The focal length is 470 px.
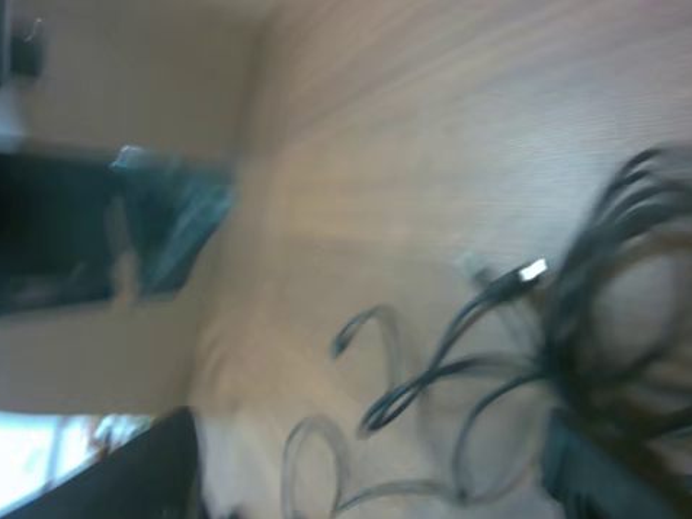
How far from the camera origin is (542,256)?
23.4cm

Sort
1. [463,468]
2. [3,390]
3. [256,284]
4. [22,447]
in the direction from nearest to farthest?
[463,468]
[256,284]
[3,390]
[22,447]

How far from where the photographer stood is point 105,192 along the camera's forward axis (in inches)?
8.25

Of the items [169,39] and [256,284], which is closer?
[256,284]

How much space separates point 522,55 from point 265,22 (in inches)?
27.47

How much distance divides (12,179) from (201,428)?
68.7 cm

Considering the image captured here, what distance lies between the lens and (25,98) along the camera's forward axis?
781mm

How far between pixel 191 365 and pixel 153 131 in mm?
442

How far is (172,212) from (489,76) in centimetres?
21.3

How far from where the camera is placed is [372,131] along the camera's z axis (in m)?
0.42

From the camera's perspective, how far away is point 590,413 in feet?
0.65

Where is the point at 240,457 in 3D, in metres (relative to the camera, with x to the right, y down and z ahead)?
(-0.131, 0.248, 0.600)

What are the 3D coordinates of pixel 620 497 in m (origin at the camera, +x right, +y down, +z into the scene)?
(0.040, 0.034, 0.065)

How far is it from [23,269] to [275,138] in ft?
1.69

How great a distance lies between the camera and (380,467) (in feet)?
1.09

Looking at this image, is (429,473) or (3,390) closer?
(429,473)

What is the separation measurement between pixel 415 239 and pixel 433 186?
39mm

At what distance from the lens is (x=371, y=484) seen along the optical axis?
0.34m

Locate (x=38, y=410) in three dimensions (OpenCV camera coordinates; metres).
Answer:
(-0.531, 0.262, 0.848)

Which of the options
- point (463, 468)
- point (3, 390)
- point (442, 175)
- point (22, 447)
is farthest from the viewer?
point (22, 447)

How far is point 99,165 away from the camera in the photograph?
209 mm

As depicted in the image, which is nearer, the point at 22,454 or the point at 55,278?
the point at 55,278

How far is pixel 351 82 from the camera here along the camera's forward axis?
480mm
